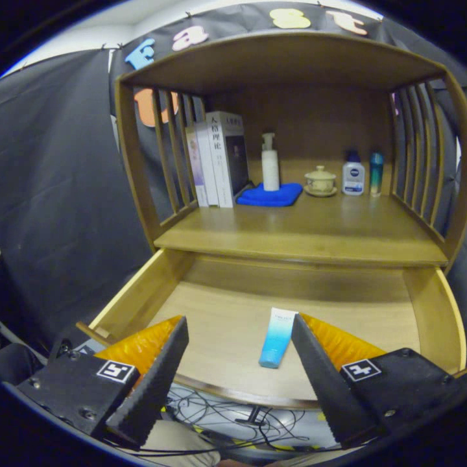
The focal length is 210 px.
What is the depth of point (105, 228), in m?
1.055
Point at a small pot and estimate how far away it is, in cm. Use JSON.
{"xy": [318, 179], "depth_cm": 46.9}
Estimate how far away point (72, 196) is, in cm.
84.0
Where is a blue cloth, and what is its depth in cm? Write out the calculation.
Position in the image: (255, 196)
Edges: (241, 194), (298, 194)
Size in the image = 298 - 241 = 57 px
Actual size ~ 14.2 cm
Depth = focal length * actual size / size in the image = 210 * 14.2 / 57 = 52.3 cm
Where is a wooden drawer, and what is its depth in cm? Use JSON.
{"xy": [390, 305], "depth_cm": 28.6}
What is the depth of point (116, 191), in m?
1.048
